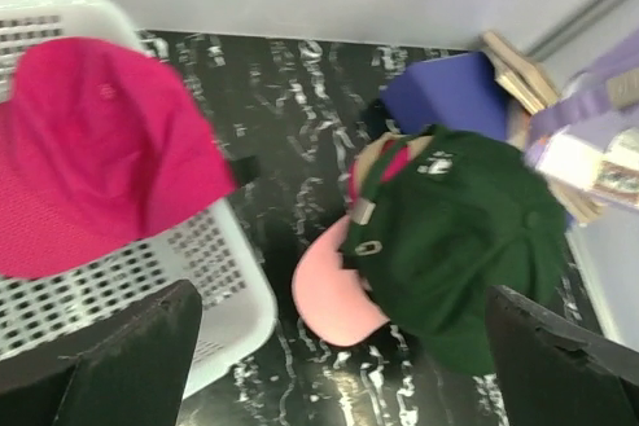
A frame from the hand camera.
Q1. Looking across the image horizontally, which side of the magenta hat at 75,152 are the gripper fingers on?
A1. Right

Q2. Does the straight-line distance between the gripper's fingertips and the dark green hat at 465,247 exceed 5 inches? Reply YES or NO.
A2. YES

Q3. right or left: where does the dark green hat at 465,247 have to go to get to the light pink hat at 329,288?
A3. Left

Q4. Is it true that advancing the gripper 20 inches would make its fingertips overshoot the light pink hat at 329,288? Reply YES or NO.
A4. YES

